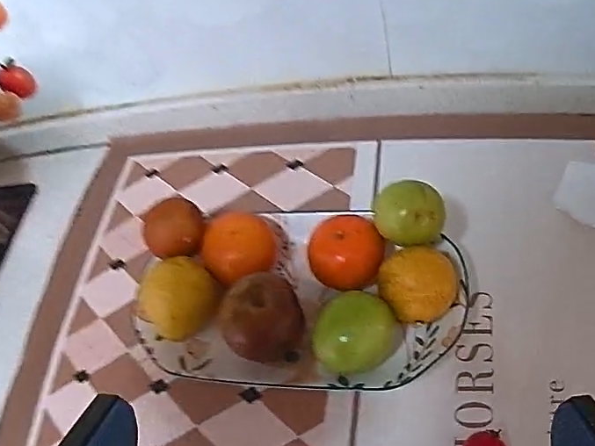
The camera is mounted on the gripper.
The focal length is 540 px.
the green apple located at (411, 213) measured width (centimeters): 5.3
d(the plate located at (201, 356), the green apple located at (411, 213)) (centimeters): 20.2
